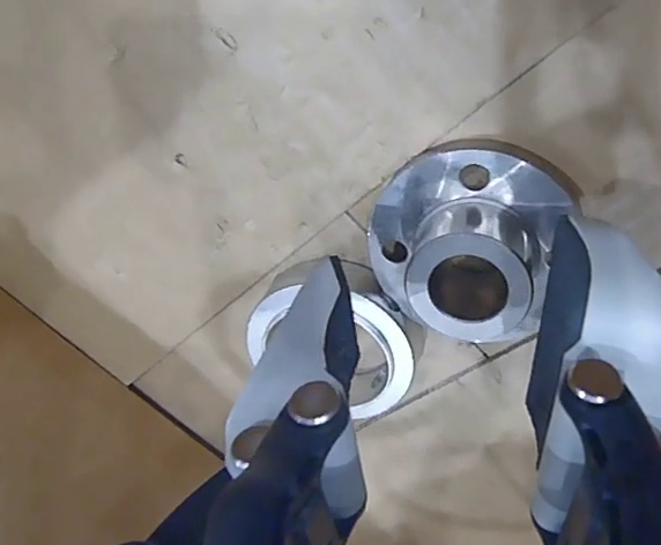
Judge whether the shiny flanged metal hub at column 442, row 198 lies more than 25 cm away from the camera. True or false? false
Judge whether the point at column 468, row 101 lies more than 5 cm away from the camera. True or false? true
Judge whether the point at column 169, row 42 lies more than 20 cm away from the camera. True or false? false
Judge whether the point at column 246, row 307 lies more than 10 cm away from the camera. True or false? true
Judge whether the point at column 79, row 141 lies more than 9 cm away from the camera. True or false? true
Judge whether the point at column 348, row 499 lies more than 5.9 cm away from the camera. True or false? true
